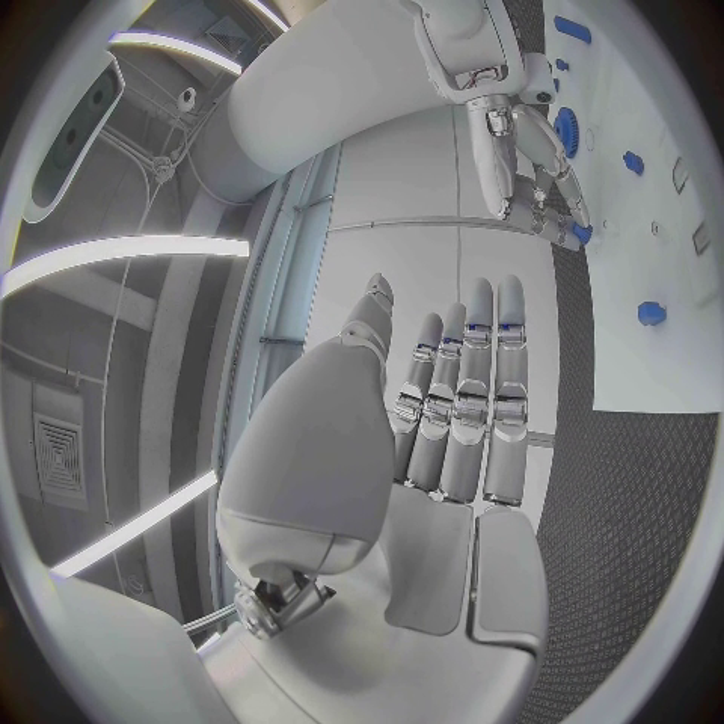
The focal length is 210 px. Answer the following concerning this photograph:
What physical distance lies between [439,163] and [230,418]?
88.94 inches

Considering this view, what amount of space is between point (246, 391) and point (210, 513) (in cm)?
100.6

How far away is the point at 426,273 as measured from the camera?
0.967 meters

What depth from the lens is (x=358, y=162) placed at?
4.021 ft

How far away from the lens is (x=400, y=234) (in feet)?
3.422

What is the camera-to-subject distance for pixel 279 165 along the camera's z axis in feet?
4.499

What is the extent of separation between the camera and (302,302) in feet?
5.577

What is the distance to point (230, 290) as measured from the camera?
1.633 meters

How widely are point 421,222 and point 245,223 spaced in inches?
76.97

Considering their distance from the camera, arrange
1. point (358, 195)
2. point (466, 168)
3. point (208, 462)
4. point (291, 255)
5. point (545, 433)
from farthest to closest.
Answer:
point (291, 255), point (208, 462), point (358, 195), point (466, 168), point (545, 433)

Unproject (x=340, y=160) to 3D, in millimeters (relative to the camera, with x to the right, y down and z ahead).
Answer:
(-204, -1279, 1289)

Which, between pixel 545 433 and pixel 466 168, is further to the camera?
pixel 466 168

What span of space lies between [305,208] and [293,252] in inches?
17.27

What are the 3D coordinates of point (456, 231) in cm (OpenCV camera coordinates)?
(47.1, -55.9, 92.3)

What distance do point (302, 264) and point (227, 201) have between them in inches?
43.47

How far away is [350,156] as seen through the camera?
126.2 cm

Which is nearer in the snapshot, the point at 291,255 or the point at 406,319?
the point at 406,319

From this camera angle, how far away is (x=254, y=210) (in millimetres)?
1749

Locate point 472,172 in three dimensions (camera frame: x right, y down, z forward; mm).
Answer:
(627, -906, 901)

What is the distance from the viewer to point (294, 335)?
1731 millimetres

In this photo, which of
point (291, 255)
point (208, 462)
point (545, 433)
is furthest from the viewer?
point (291, 255)

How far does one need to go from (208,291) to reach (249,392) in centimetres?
92.8
